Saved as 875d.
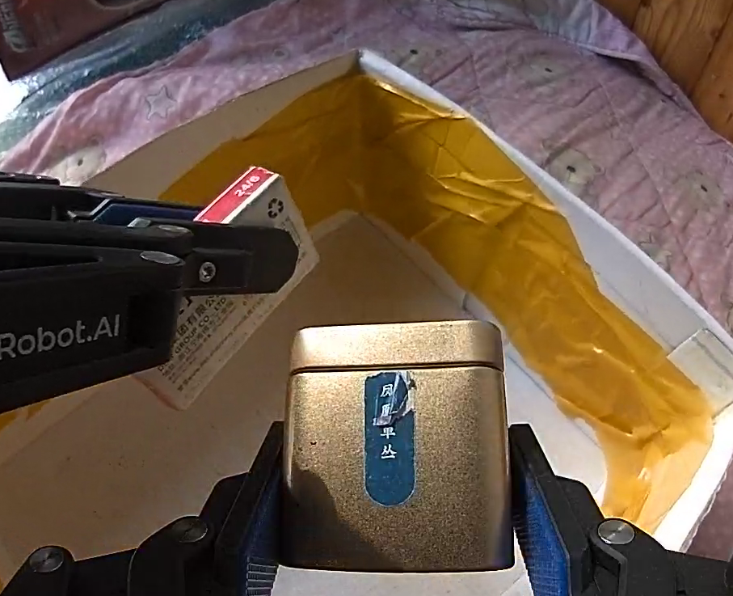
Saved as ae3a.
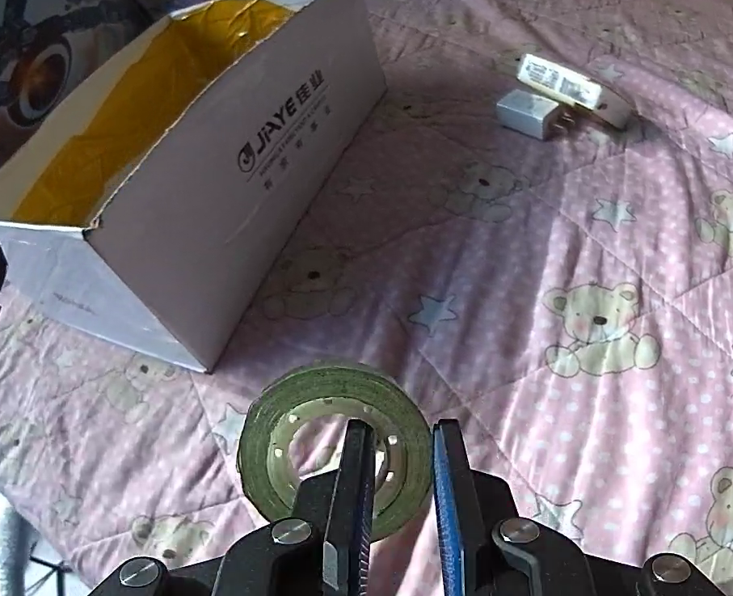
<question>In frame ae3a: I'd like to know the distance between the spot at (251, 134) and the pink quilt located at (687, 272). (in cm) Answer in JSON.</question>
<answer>{"estimate_cm": 26.2}</answer>
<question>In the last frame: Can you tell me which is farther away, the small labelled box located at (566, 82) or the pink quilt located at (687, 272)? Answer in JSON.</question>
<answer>{"estimate": "small labelled box"}</answer>
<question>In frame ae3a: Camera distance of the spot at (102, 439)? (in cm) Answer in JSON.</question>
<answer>{"estimate_cm": 27.5}</answer>
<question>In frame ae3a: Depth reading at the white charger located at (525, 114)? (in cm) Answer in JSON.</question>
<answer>{"estimate_cm": 33.1}</answer>
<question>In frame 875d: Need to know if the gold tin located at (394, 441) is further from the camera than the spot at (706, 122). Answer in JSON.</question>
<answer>{"estimate": false}</answer>
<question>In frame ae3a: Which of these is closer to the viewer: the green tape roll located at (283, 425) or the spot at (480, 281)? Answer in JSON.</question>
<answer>{"estimate": "green tape roll located at (283, 425)"}</answer>
